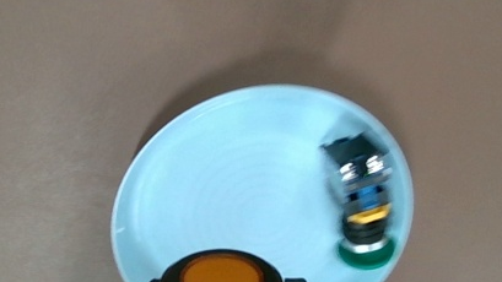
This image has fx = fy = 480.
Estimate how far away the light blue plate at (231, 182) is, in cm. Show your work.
Real size ≈ 17.9 cm
Edges: (122, 179), (411, 217)
Size in pixels = √((411 - 122)² + (217 - 179)²) = 291 px
Distance from the camera = focal length · real size / size in pixels = 480 · 17.9 / 291 = 29.5 cm
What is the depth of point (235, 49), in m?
0.266
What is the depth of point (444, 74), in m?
0.291
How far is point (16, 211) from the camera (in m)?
0.280
